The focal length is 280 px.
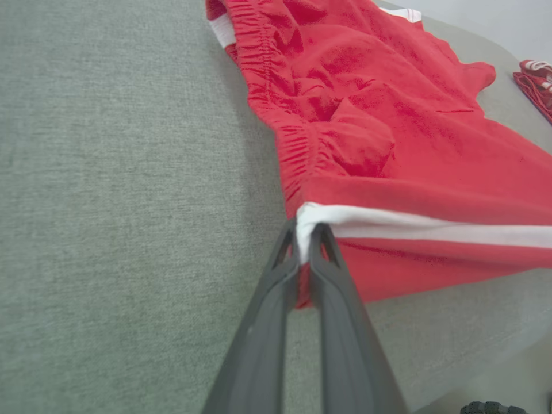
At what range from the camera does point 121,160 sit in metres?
0.142

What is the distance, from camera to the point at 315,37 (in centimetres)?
21.2

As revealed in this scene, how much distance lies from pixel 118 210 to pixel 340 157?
10.8 cm

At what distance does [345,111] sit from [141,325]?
15.7 cm

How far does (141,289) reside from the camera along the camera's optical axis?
12.3cm

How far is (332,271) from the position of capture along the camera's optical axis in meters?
0.076

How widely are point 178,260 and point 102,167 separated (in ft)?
0.188

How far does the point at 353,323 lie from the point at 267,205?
0.327 feet

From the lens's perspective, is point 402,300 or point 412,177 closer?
point 402,300

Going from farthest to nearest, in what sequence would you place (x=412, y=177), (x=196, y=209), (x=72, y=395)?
(x=412, y=177)
(x=196, y=209)
(x=72, y=395)

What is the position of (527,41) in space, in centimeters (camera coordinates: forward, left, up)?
(74.1, -73.8, 49.1)

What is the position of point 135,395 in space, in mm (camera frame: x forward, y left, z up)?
(108, 55, -74)

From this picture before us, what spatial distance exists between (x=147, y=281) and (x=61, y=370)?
0.043 meters

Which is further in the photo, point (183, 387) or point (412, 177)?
point (412, 177)

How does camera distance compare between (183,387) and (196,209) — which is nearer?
(183,387)

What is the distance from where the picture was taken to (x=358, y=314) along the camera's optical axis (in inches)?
2.50

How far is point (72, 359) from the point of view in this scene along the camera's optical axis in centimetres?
10.8

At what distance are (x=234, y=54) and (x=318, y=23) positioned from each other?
88 mm

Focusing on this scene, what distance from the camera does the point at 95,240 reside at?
0.125 meters

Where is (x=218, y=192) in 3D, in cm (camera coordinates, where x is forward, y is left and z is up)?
(14.9, 3.0, 0.7)

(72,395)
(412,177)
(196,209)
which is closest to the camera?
(72,395)

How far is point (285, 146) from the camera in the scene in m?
0.138

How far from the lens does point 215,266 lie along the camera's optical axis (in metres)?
0.135
